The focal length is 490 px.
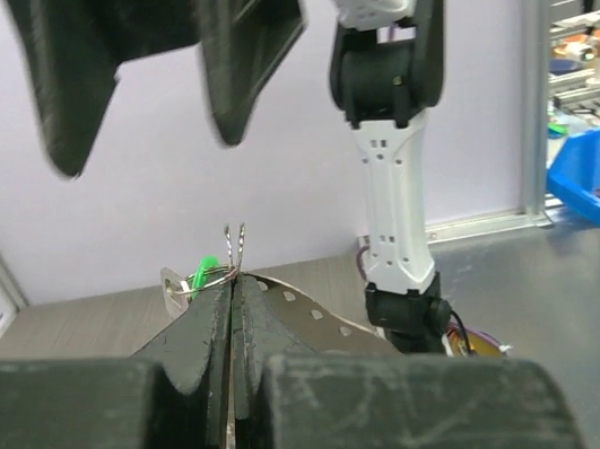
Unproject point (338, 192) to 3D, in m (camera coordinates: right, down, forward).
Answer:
(0.064, -0.056, 0.868)

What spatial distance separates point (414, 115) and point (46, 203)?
28.19 inches

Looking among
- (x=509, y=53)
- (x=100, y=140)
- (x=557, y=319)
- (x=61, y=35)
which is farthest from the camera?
(x=100, y=140)

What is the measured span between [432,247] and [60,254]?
2.313ft

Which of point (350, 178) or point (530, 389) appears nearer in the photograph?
point (530, 389)

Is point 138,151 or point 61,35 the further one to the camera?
point 138,151

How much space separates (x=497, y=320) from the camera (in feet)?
2.27

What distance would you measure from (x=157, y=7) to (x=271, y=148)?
0.64 meters

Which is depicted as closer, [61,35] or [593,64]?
[61,35]

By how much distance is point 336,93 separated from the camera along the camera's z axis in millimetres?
478

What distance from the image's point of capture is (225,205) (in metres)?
0.88

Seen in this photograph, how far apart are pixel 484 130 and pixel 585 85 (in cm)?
61.7

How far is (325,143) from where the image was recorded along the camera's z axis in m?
0.82

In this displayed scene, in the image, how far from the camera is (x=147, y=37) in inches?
7.55

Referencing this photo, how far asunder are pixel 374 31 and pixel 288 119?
14.23 inches

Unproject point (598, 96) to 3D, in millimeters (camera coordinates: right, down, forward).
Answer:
(682, -296, 1213)

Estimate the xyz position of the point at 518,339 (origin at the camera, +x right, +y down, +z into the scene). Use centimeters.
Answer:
(27.5, 14.7, 66.0)

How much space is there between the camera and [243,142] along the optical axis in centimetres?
81.9

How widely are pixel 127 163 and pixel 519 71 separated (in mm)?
645

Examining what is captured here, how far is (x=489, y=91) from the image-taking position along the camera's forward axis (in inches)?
31.07

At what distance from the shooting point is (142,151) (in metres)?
0.82

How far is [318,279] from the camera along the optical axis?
2.799ft

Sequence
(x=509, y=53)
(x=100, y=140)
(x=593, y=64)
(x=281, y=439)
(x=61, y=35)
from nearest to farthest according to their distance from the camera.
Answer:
(x=281, y=439), (x=61, y=35), (x=509, y=53), (x=100, y=140), (x=593, y=64)
